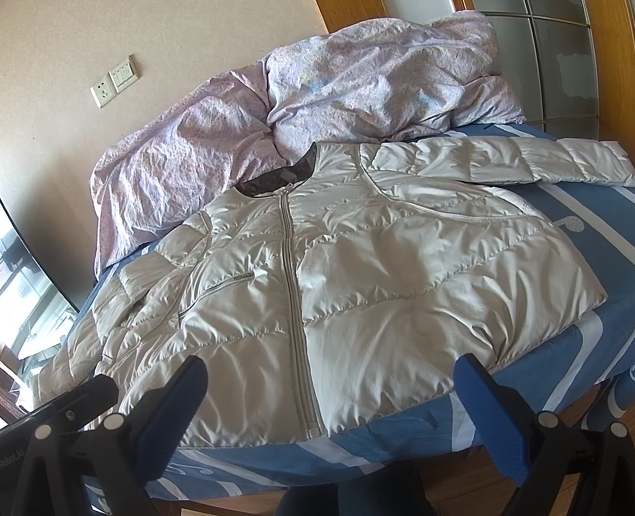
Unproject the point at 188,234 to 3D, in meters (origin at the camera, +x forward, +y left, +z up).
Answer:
(0.551, 0.254, 0.049)

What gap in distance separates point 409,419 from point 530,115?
139.4 cm

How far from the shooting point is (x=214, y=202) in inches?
23.41

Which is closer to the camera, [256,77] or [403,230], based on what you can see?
[403,230]

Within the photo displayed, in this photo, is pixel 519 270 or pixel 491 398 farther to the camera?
pixel 519 270

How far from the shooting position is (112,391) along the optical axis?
4.92 inches

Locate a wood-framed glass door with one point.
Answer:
(561, 43)

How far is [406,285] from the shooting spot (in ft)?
0.870

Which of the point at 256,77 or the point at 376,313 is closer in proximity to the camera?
the point at 376,313

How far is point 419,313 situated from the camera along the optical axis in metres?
0.228

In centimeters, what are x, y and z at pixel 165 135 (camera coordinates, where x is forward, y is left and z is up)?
(63.2, 38.1, 31.1)

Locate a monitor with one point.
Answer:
(24, 270)

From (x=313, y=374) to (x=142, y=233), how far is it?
0.644m

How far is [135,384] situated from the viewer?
25.6 centimetres

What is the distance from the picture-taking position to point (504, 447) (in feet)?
0.191

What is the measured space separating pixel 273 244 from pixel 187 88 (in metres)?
0.618

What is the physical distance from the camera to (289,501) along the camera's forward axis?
37.8 cm

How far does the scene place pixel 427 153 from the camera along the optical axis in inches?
18.60

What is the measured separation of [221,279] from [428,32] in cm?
68.0
